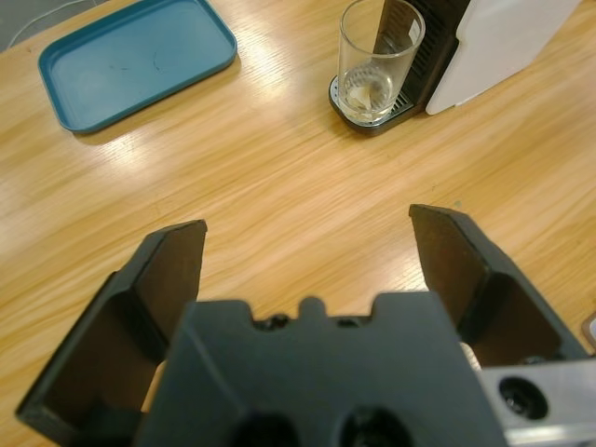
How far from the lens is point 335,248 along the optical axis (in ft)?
0.96

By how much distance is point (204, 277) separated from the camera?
0.28 m

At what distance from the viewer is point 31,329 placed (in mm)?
270

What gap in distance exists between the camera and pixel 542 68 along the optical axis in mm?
358

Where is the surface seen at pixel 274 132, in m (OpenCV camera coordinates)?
(-0.036, -0.131, 0.331)

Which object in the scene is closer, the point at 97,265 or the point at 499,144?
the point at 97,265

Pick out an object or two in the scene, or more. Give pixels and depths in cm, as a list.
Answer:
- coffee (366, 91): 26.8 cm

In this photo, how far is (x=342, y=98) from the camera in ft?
0.98

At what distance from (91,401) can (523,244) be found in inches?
14.42

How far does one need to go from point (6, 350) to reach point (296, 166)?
354 mm

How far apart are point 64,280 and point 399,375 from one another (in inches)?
14.01

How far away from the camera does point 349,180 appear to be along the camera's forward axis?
0.31 metres

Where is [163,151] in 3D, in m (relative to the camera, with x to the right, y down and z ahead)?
(-0.165, -0.106, 0.325)

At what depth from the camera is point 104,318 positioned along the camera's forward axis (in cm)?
6.7

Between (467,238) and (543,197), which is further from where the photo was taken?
(543,197)

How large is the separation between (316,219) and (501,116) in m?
0.27

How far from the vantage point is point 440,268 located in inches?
3.86

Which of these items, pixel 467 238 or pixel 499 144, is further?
pixel 499 144
